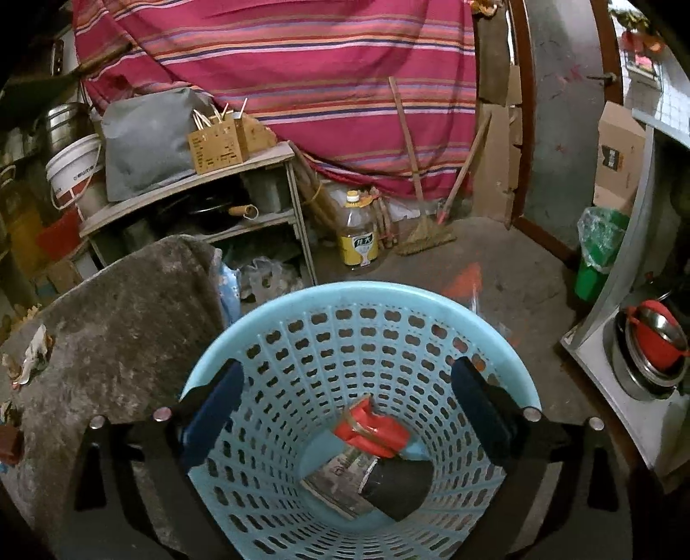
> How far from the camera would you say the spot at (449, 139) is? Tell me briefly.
The spot at (449, 139) is at a depth of 115.6 cm.
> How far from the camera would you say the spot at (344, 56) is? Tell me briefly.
The spot at (344, 56) is at a depth of 80.2 cm.
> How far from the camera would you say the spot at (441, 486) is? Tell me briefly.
The spot at (441, 486) is at a depth of 22.2 cm.
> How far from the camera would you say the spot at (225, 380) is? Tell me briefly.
The spot at (225, 380) is at a depth of 9.1 cm.
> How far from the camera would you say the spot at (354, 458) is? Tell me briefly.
The spot at (354, 458) is at a depth of 30.3 cm.
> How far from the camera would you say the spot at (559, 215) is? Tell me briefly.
The spot at (559, 215) is at a depth of 99.3 cm.
